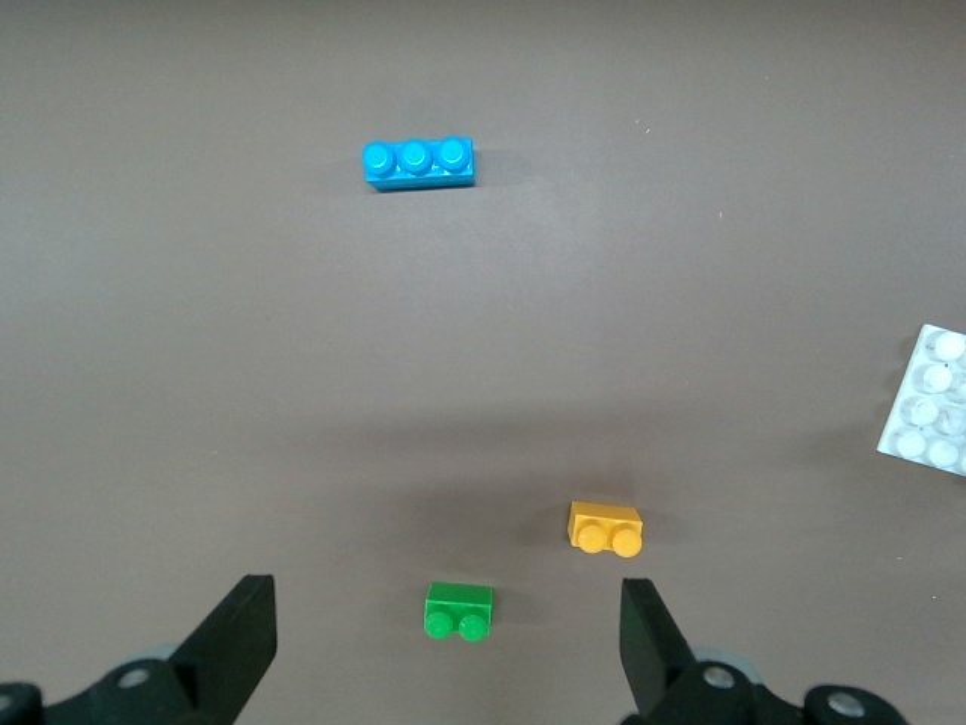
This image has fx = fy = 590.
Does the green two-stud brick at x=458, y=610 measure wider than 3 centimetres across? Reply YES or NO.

YES

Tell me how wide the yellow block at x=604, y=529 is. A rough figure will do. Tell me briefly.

I'd put it at 4 centimetres.

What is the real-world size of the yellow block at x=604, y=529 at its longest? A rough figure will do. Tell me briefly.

Around 7 centimetres, longest side.

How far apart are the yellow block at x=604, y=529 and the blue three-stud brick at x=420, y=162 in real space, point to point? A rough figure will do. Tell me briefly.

Around 36 centimetres, point to point.

